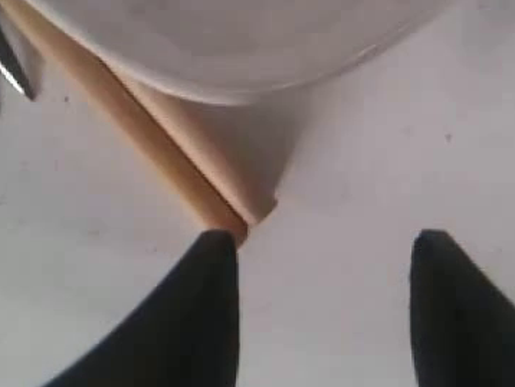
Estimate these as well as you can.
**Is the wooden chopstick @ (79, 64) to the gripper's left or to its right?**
left

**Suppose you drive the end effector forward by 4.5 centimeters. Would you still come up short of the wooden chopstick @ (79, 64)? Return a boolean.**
false

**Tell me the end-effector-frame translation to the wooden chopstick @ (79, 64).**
left 4.6 centimeters, up 3.0 centimeters, forward 2.6 centimeters

